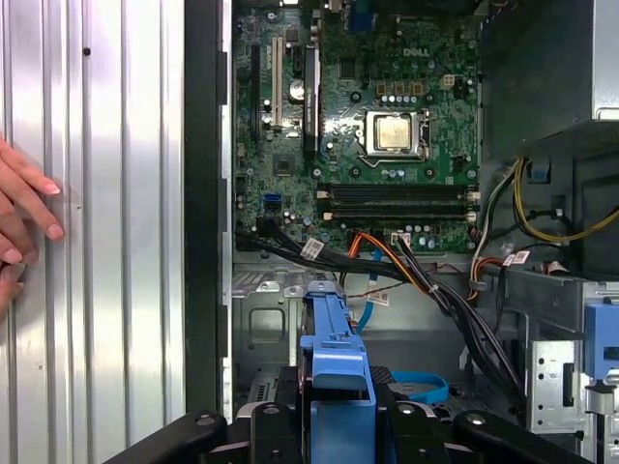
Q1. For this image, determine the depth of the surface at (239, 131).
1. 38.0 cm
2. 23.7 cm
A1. 1.

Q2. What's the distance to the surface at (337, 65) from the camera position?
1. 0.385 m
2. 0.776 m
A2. 1.

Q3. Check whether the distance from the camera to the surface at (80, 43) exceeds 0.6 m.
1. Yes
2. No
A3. 2.

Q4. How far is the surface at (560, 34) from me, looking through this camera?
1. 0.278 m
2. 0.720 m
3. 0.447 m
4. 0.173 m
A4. 1.

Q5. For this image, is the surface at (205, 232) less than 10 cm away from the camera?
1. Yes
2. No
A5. 2.

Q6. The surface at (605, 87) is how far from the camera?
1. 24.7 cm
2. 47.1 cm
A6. 1.

